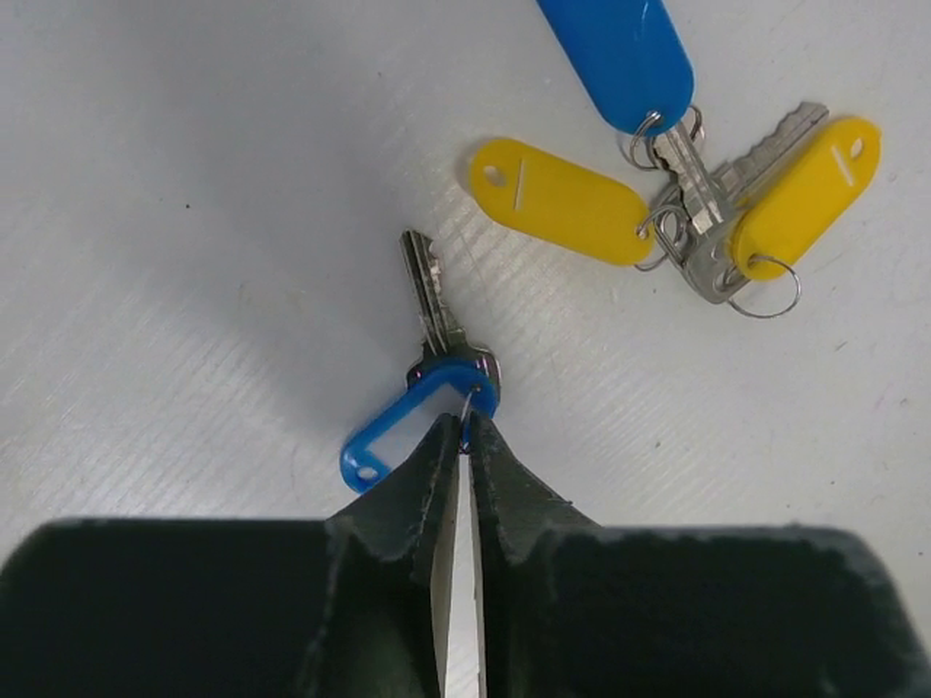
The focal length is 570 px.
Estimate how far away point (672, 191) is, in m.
0.141
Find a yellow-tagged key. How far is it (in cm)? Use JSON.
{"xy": [534, 192], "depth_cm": 12.8}
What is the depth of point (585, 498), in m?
0.175
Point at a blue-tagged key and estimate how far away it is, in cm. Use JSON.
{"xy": [626, 51], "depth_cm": 11.8}
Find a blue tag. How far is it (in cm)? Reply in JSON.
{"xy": [376, 450], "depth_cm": 15.2}
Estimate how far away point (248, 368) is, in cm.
13.8
